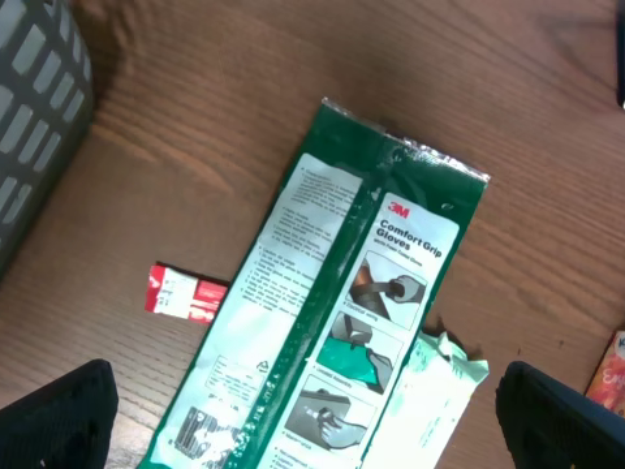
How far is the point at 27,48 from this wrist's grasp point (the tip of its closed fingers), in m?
0.199

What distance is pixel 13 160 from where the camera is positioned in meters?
0.221

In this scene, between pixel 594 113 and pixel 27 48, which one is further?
pixel 594 113

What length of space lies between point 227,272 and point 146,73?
16.6cm

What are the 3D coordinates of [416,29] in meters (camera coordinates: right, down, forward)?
(0.088, -0.175, 0.361)

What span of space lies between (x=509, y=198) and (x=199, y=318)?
0.872 ft

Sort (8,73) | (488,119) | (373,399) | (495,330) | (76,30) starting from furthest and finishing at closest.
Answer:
(488,119), (495,330), (373,399), (76,30), (8,73)

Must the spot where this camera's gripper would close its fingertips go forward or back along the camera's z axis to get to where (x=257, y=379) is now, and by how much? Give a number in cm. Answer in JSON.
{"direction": "forward", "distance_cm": 19.0}

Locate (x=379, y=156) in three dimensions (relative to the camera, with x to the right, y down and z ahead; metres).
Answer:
(0.050, -0.058, 0.318)

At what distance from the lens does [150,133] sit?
1.041ft

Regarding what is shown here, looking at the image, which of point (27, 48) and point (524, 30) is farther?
point (524, 30)

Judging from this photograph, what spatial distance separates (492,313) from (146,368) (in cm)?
26.7

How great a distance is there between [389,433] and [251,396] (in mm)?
98

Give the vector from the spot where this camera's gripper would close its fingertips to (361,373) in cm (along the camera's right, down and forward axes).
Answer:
(3.6, 6.0, 19.1)

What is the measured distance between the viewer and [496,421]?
0.329 metres

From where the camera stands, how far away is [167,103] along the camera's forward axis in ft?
1.056

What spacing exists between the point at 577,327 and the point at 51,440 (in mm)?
382

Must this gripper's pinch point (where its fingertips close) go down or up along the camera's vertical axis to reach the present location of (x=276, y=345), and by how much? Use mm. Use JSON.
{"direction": "down", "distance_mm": 42}

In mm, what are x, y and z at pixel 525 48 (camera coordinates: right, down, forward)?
(187, -164, 374)

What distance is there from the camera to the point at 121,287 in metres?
0.301

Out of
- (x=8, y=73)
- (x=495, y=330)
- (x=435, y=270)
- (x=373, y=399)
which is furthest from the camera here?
(x=495, y=330)

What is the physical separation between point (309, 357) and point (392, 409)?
0.222ft

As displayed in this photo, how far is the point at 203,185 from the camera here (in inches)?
12.53

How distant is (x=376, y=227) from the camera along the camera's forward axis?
1.002ft

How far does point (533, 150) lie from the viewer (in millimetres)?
362

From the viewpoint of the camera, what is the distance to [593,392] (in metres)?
0.334

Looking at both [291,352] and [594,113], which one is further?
[594,113]
